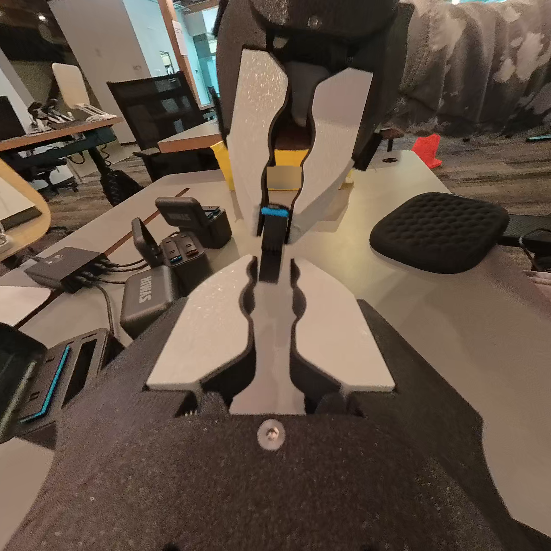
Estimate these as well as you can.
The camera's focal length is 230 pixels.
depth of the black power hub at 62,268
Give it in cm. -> 34.2 cm
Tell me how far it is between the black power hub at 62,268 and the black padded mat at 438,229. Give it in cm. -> 52.5 cm
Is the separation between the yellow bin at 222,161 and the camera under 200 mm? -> No
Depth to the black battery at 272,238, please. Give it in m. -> 0.120 m
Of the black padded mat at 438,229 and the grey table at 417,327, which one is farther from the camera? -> The black padded mat
